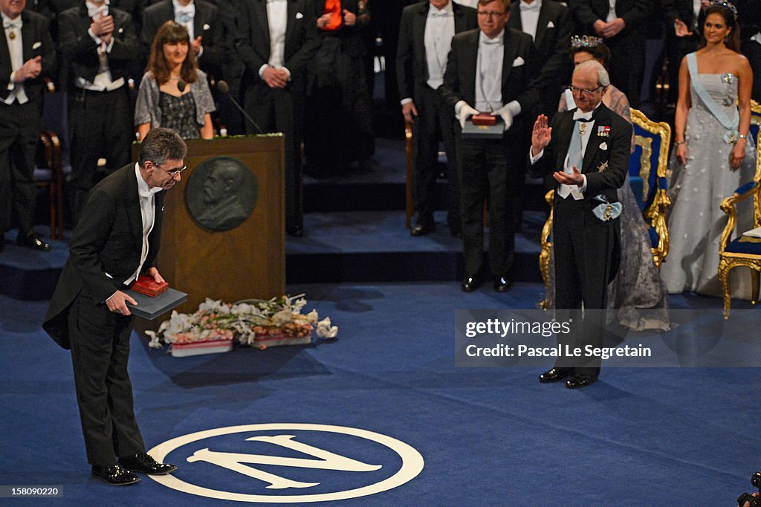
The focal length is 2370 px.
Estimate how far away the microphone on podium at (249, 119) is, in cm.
1298.4
